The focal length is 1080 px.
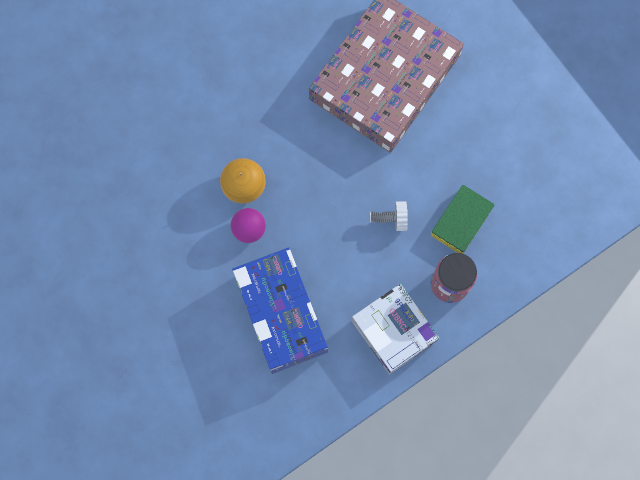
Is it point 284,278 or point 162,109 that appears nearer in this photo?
point 284,278

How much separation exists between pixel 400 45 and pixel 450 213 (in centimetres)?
29.0

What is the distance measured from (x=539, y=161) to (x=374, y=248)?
1.021 feet

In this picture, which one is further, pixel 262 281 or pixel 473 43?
pixel 473 43

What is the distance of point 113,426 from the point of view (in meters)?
1.70

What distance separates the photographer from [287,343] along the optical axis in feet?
5.44

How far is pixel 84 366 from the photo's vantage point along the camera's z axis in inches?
67.64

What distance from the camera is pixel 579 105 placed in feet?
5.94

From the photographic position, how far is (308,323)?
5.464 ft

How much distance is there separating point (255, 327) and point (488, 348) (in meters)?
0.84

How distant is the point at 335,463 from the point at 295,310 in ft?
2.41

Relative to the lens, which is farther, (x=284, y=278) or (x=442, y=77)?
(x=442, y=77)

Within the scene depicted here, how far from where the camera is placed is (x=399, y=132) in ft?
5.72

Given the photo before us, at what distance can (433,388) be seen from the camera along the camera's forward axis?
233.5cm

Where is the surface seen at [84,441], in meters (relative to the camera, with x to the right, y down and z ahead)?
(-0.368, 0.315, 1.692)

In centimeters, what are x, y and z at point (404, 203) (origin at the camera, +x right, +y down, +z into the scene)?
(13.5, -5.8, 173.2)

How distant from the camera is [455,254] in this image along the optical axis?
5.398 feet
